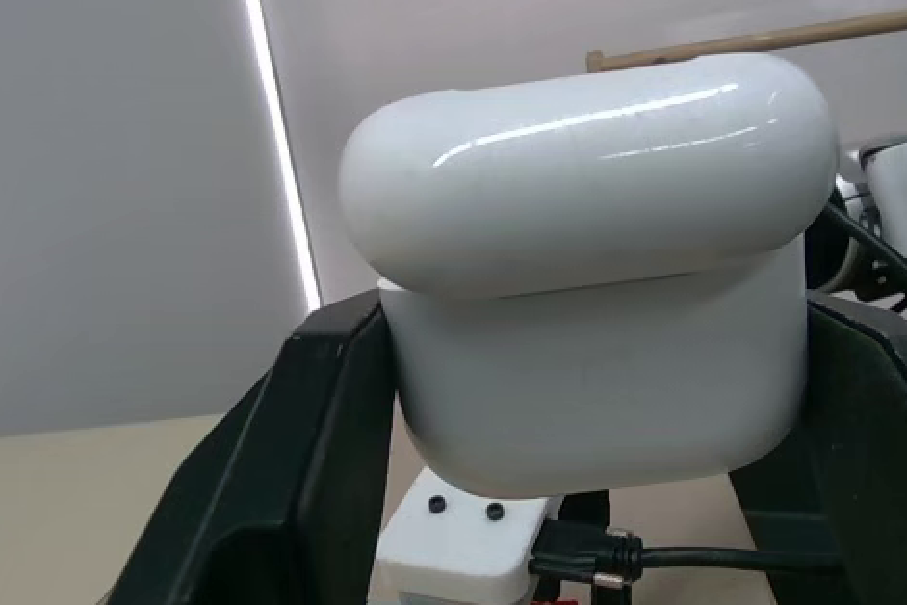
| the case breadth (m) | 0.048 |
